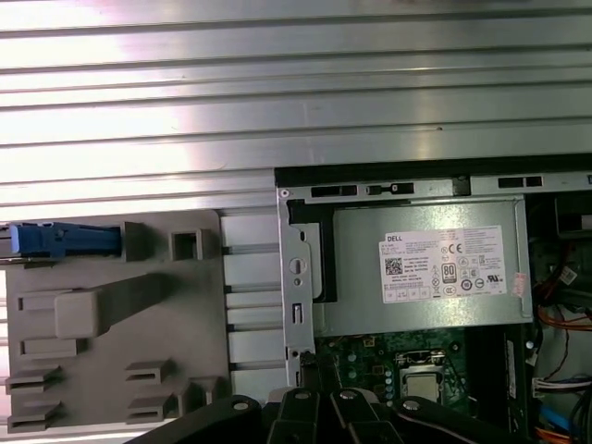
The picture puts the point at (314, 178) at a depth of 0.212m.
The picture puts the point at (373, 347) at a depth of 0.357m.
The picture puts the point at (86, 114) at a depth of 0.380m.
The picture puts the point at (287, 156) at a depth of 0.382m.
